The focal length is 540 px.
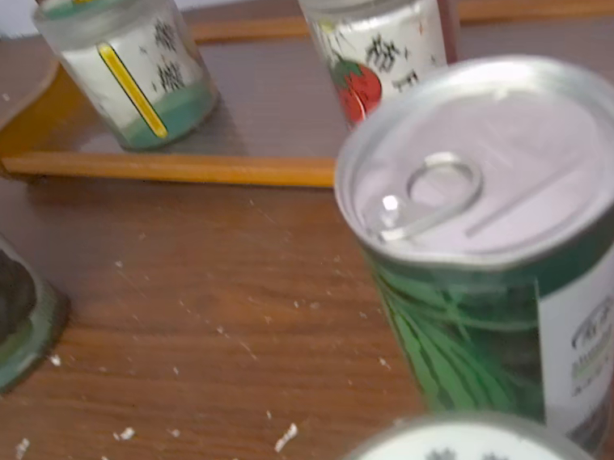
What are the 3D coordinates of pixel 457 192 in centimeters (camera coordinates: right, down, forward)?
(3.9, -0.9, 13.6)

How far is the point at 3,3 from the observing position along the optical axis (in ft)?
2.678

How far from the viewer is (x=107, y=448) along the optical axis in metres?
0.279

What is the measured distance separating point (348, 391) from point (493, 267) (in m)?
0.149

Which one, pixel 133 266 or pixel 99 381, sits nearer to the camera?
pixel 99 381

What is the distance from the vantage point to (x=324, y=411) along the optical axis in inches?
9.65

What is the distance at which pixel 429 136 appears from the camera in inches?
6.14

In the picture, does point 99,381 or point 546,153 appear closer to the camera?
point 546,153

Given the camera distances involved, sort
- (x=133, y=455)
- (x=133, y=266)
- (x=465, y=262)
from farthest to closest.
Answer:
(x=133, y=266) > (x=133, y=455) > (x=465, y=262)

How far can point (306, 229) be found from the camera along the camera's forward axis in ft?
1.123

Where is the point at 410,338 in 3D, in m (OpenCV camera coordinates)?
(0.030, 0.028, 0.146)

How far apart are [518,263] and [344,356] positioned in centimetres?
16.1

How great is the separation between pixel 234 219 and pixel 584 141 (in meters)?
0.270

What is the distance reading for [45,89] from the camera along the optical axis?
50.3 cm

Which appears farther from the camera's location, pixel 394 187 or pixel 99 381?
pixel 99 381

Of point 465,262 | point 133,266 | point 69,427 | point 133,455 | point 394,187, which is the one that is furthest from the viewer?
point 133,266

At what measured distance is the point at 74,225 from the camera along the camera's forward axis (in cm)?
42.8

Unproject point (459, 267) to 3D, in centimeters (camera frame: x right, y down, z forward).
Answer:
(3.4, 0.8, 11.6)

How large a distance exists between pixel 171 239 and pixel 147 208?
4.3 centimetres

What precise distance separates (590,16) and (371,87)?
0.178 metres

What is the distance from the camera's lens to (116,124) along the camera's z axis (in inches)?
16.63

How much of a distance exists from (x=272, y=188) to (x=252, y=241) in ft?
0.138

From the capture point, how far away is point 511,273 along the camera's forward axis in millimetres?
114
